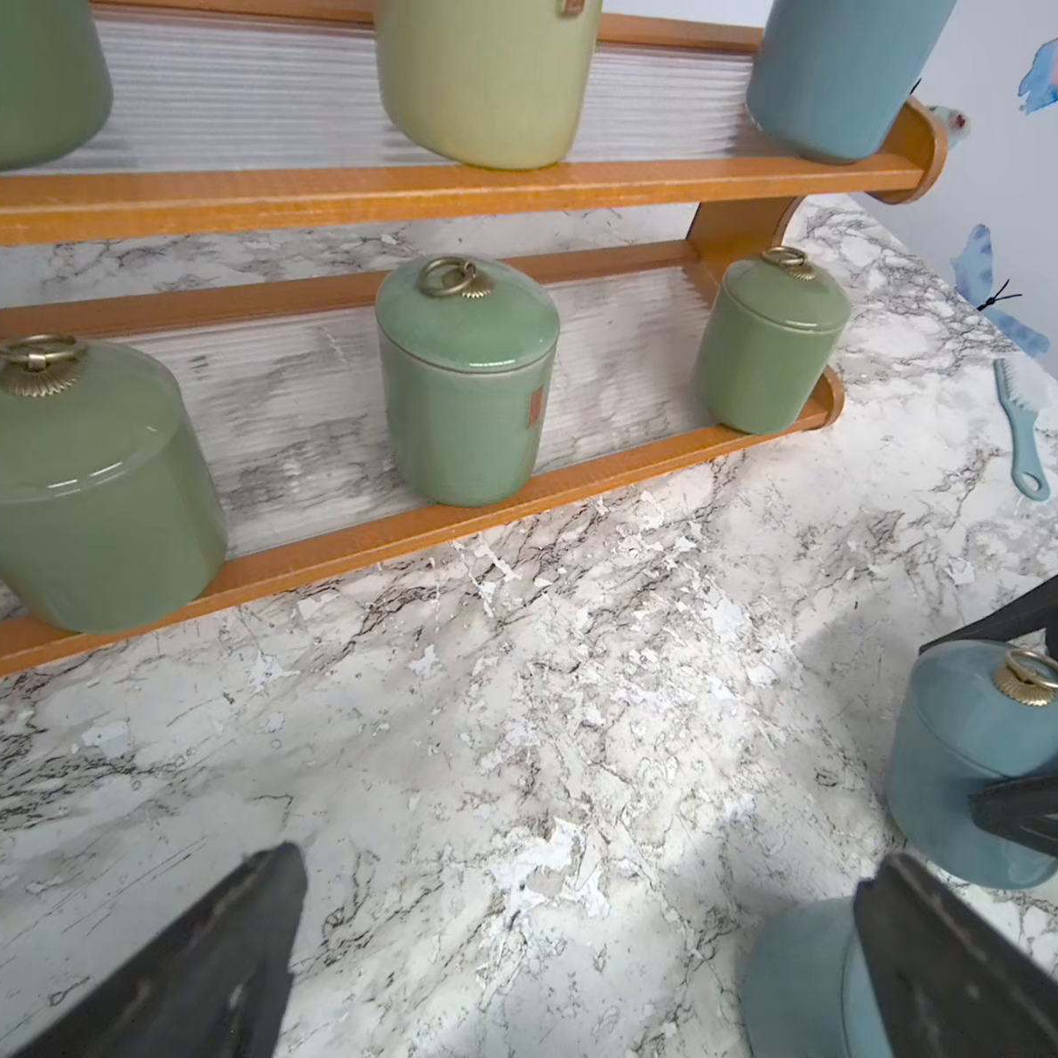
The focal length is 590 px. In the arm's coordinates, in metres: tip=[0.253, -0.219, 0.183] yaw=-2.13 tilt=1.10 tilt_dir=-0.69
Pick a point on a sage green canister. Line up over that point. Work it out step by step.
Sage green canister: pixel (48, 443)
Spot straight below the gripper: (470, 939)
Error right in the image ≈ -0.150 m
Error up in the image ≈ 0.114 m
Image right, in the arm's axes = (cos(yaw), sin(yaw)) = (cos(-2.13), sin(-2.13)) = (-0.531, -0.848)
Image up, in the arm's axes = (-sin(yaw), cos(yaw)) = (0.848, -0.531)
Move = error right × image right + error up × image up = -0.150 × (-0.531, -0.848) + 0.114 × (0.848, -0.531) = (0.176, 0.067) m
Goal = tip + move = (0.253, -0.219) + (0.176, 0.067) = (0.429, -0.152) m
Length of the move = √(0.176² + 0.067²) = 0.188 m
Lined up to begin with (within 0.02 m)? 0.188 ≥ 0.02, so no
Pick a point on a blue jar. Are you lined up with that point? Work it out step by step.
Blue jar: pixel (841, 56)
Spot straight below the gripper: (470, 939)
Error right in the image ≈ 0.110 m
Error up in the image ≈ 0.293 m
Image right, in the arm's axes = (cos(yaw), sin(yaw)) = (cos(-2.13), sin(-2.13)) = (-0.531, -0.848)
Image up, in the arm's axes = (-sin(yaw), cos(yaw)) = (0.848, -0.531)
Move = error right × image right + error up × image up = 0.110 × (-0.531, -0.848) + 0.293 × (0.848, -0.531) = (0.190, -0.249) m
Goal = tip + move = (0.253, -0.219) + (0.190, -0.249) = (0.443, -0.468) m
Length of the move = √(0.190² + (-0.249)²) = 0.313 m
Lined up (within 0.02 m)? 0.313 ≥ 0.02, so no
